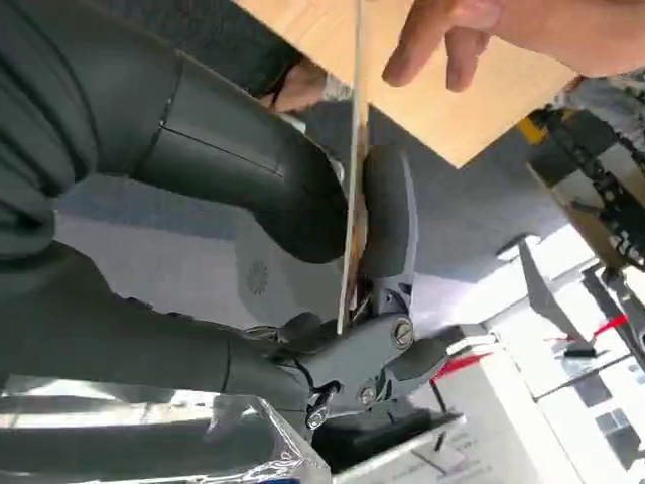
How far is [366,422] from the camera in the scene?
3.090 feet

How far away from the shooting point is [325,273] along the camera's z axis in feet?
4.036

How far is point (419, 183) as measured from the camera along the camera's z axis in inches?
87.99

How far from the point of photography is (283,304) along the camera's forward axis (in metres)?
1.140

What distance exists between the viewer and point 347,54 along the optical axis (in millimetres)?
380

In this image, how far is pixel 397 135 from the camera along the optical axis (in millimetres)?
1849

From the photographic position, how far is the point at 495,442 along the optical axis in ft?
16.622

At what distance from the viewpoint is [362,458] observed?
839mm
